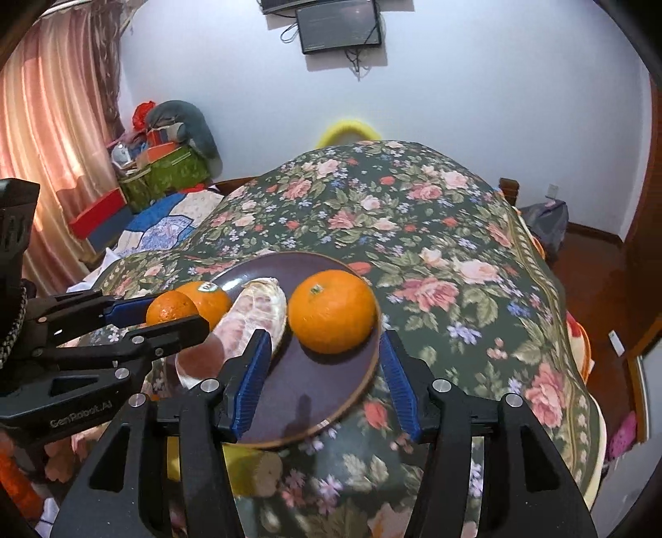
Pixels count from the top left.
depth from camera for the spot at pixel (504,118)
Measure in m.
0.874 m
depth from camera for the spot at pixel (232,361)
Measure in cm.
9.2 cm
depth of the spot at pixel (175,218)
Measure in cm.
83.7 cm
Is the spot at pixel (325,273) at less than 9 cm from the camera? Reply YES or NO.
NO
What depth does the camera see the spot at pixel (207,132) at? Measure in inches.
51.6 in
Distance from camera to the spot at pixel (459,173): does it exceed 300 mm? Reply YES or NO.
YES
